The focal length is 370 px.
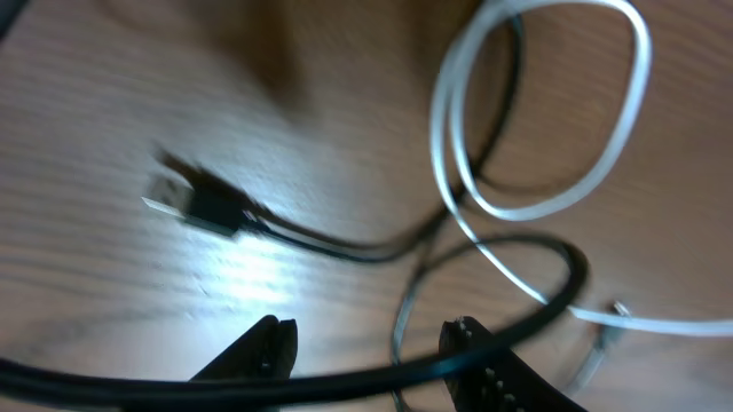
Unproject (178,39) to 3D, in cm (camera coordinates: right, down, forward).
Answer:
(-5.9, -5.2, 11.4)

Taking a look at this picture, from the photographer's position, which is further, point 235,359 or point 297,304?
point 297,304

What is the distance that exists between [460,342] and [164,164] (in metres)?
0.114

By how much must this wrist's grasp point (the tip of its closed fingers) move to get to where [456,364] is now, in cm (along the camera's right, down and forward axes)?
(1.9, -0.1, -1.8)

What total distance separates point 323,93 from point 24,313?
0.479ft

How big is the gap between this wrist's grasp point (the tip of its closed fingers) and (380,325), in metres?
0.102

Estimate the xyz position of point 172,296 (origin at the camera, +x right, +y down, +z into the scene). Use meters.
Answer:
(-0.084, 0.038, 0.157)

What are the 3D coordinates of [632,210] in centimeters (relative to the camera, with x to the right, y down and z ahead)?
(14.0, 0.2, 19.6)

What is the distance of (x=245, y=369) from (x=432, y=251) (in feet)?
0.399

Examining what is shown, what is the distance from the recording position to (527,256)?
19.4 cm

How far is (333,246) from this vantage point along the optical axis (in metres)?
0.164

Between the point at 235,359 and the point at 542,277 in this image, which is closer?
the point at 235,359

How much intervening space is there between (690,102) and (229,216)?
0.210 m

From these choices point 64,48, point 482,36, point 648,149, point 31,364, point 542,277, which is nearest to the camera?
point 64,48

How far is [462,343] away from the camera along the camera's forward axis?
3.27 inches

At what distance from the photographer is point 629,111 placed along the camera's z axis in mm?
165

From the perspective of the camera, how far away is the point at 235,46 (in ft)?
0.389

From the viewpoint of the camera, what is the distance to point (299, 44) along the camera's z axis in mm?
123

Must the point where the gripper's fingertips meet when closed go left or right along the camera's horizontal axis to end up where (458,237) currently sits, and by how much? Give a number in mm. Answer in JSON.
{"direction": "right", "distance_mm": 43}

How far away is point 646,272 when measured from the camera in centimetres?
22.5

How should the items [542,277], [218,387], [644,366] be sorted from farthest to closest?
[644,366], [542,277], [218,387]

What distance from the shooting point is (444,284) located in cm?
19.0

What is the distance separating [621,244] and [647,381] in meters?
0.167

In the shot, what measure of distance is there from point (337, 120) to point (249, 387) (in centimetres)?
9.6

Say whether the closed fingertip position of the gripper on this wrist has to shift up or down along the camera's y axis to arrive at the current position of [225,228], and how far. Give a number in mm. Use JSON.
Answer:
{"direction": "up", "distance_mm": 26}

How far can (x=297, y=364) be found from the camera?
0.193 meters

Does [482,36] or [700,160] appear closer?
[482,36]
